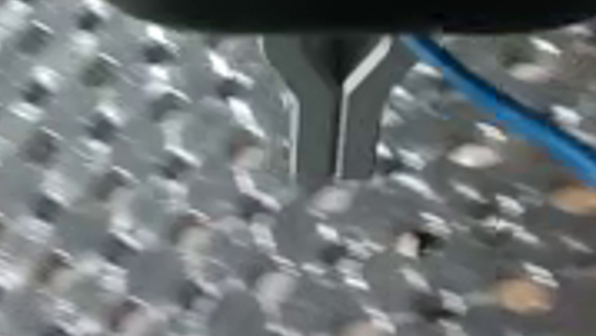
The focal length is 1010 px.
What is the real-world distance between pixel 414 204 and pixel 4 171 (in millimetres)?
87

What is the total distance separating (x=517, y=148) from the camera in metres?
0.186

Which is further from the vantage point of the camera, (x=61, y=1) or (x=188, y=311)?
(x=61, y=1)

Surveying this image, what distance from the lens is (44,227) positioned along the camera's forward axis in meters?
0.204

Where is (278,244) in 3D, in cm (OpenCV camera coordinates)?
(-0.4, 1.4, 19.0)

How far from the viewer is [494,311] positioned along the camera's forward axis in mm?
176

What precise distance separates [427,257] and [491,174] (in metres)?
0.019

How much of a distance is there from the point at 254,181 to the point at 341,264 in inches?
0.96

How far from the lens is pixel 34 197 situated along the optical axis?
0.207m

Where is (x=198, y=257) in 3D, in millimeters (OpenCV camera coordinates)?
(-19, 17, 193)

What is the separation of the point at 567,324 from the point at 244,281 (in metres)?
0.057

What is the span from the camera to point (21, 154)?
21.2 cm

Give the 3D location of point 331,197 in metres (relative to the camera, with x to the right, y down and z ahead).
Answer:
(0.006, 0.006, 0.191)

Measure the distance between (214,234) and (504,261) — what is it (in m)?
0.054

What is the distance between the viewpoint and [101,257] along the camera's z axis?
19.8 cm

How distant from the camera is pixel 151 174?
20.3 cm

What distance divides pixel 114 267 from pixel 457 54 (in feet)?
0.257

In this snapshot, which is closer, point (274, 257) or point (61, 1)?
point (274, 257)

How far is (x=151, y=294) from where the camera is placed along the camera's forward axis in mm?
193

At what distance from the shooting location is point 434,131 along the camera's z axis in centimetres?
19.1
